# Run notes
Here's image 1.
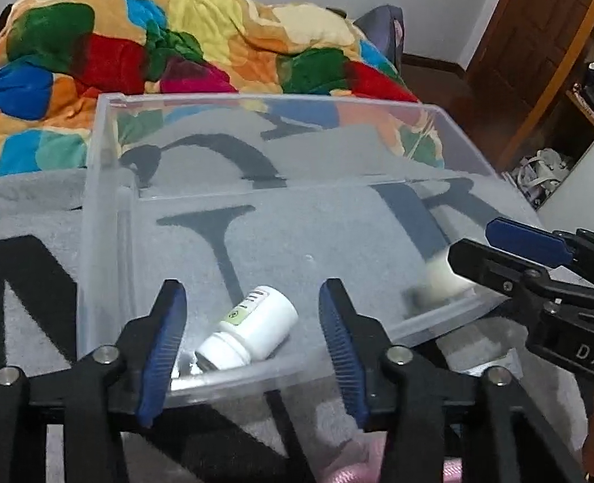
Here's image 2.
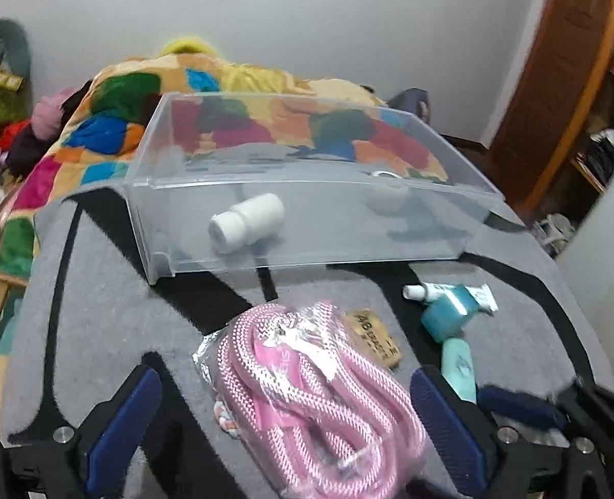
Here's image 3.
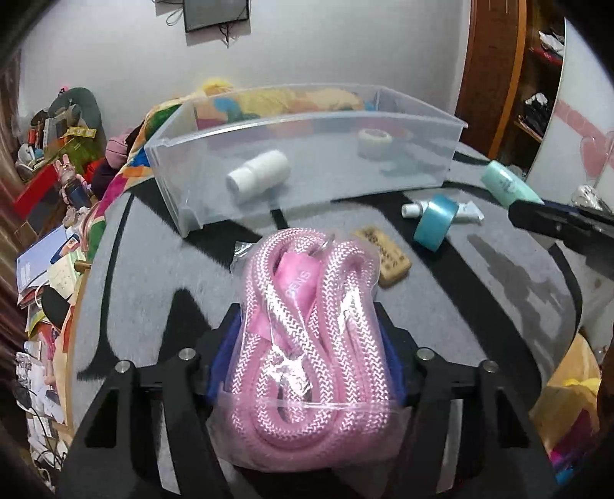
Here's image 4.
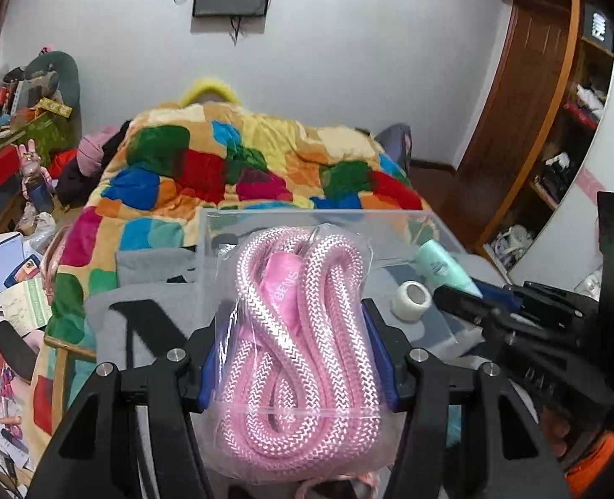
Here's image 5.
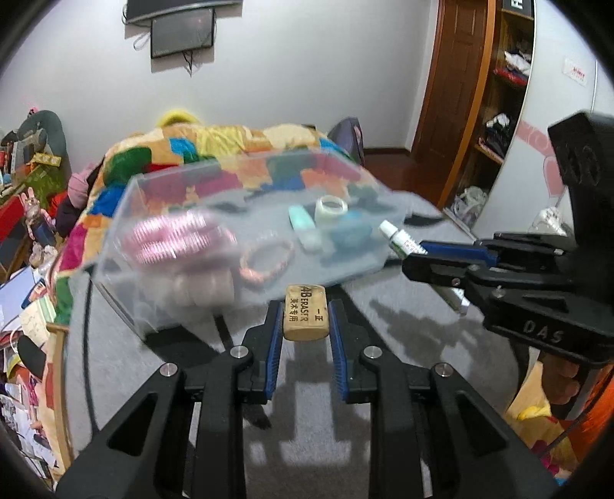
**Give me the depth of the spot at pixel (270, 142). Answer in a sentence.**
The spot at pixel (270, 142) has a depth from the camera of 0.753 metres.

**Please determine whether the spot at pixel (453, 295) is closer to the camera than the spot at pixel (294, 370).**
yes

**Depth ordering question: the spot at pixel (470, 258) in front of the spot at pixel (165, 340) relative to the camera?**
yes

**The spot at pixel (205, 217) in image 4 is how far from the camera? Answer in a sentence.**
The spot at pixel (205, 217) in image 4 appears at a camera distance of 0.198 metres.

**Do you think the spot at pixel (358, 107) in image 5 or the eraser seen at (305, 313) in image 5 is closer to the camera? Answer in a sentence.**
Weighing the spot at pixel (358, 107) in image 5 against the eraser seen at (305, 313) in image 5 for camera distance, the nearer is the eraser seen at (305, 313) in image 5.

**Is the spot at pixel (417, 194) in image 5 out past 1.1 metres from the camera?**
yes

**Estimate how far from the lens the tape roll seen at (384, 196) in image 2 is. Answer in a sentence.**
The camera sees the tape roll seen at (384, 196) in image 2 at a depth of 0.185 metres.

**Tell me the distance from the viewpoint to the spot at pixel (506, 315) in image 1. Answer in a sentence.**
The spot at pixel (506, 315) in image 1 has a depth from the camera of 0.243 metres.

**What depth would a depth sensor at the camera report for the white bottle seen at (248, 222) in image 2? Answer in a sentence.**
Looking through the camera, the white bottle seen at (248, 222) in image 2 is about 0.177 metres away.

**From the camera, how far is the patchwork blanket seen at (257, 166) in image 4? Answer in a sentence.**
Along the camera's viewing axis, the patchwork blanket seen at (257, 166) in image 4 is 0.670 metres out.

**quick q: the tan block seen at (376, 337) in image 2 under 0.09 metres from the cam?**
no

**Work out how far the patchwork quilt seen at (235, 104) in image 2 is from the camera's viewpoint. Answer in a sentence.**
Relative to the camera, the patchwork quilt seen at (235, 104) in image 2 sits at a depth of 0.263 metres.

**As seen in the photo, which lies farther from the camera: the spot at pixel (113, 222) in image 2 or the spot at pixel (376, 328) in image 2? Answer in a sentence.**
Of the spot at pixel (113, 222) in image 2 and the spot at pixel (376, 328) in image 2, the one with the larger depth is the spot at pixel (113, 222) in image 2.

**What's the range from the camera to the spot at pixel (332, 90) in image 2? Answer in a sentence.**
The picture puts the spot at pixel (332, 90) in image 2 at a depth of 0.808 metres.

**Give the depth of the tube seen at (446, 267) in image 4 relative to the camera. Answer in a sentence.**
The depth of the tube seen at (446, 267) in image 4 is 0.161 metres.

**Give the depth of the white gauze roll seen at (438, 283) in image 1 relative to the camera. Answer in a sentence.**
From where the picture was taken, the white gauze roll seen at (438, 283) in image 1 is about 0.245 metres away.

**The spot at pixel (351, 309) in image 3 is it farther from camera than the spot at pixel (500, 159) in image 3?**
no

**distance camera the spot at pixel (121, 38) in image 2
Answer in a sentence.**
The spot at pixel (121, 38) in image 2 appears at a camera distance of 1.102 metres.

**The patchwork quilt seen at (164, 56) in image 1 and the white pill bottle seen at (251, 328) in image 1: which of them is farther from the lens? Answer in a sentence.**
Seen from the camera, of the patchwork quilt seen at (164, 56) in image 1 and the white pill bottle seen at (251, 328) in image 1 the further one is the patchwork quilt.

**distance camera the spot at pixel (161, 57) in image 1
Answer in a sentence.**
The z-distance from the camera to the spot at pixel (161, 57) in image 1 is 0.534 metres.

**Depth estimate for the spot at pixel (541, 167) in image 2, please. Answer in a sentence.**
Measured from the camera, the spot at pixel (541, 167) in image 2 is 1.648 metres away.

